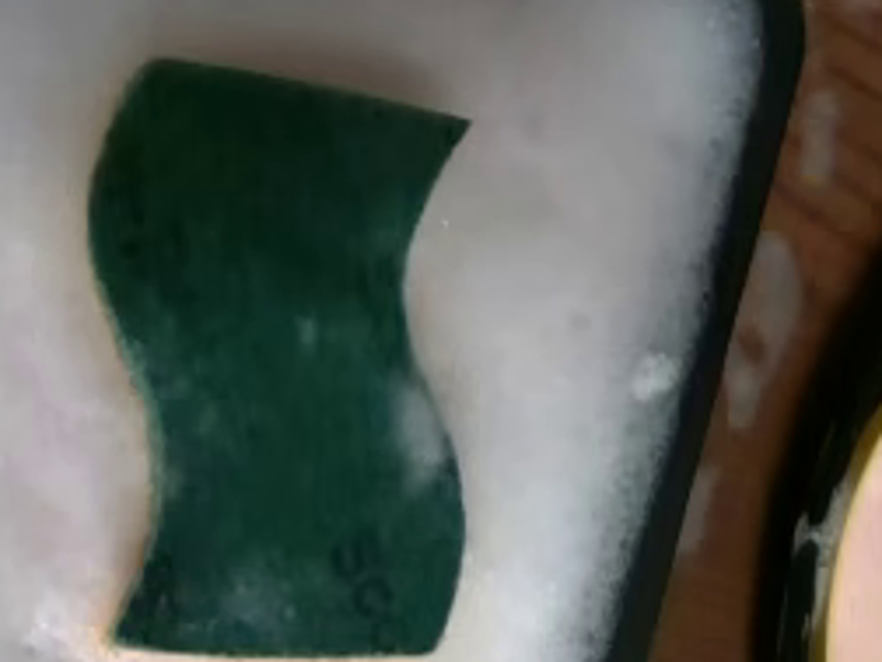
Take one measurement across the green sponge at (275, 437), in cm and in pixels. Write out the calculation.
Actual size ≈ 11.3 cm
Opposite edges: (274, 657), (278, 79)
Size in the image = sqrt((278 - 274)^2 + (657 - 79)^2) = 578 px
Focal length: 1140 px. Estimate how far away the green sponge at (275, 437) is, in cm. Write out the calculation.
Depth = focal length * actual size / size in the image = 1140 * 11.3 / 578 = 22.3 cm
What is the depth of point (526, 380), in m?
0.249
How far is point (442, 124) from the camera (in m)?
0.234
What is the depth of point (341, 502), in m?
0.229
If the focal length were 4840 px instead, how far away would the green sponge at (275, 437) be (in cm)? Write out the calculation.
Depth = focal length * actual size / size in the image = 4840 * 11.3 / 578 = 94.6 cm
